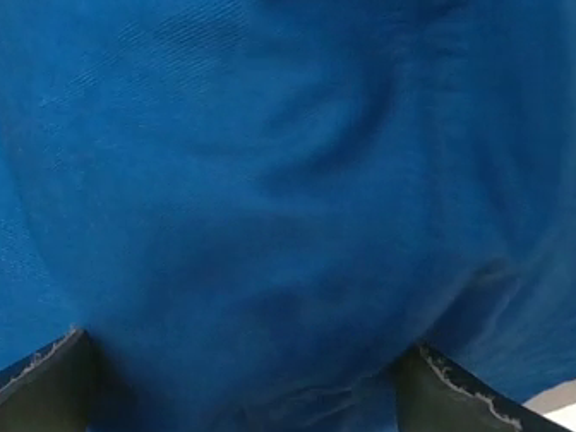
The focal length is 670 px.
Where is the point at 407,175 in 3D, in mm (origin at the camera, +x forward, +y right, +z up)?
(121, 21, 7)

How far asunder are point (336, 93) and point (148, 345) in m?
0.062

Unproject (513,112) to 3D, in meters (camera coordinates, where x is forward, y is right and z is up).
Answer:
(0.128, 0.042, 0.019)

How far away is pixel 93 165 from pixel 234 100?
0.031 meters

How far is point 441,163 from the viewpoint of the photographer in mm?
123

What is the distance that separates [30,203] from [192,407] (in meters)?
0.054

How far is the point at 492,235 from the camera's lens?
0.128 metres

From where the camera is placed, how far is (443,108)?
123 millimetres

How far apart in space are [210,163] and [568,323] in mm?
104

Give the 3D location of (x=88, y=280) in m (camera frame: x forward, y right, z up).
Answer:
(0.134, -0.040, -0.013)

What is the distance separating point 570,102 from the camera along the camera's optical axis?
13.2cm

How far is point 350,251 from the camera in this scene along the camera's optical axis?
0.393 ft

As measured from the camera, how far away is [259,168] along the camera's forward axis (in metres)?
0.118

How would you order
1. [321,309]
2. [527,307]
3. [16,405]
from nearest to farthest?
[16,405], [321,309], [527,307]

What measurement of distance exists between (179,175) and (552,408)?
24.7 centimetres

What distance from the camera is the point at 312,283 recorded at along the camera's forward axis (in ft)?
0.399

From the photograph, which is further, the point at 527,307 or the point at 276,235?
the point at 527,307

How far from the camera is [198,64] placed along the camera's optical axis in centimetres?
11.8

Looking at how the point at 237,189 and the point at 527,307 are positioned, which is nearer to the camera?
the point at 237,189

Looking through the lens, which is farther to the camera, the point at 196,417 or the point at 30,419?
the point at 196,417

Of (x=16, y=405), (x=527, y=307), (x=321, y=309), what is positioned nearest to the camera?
(x=16, y=405)

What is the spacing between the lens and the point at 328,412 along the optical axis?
0.141 meters
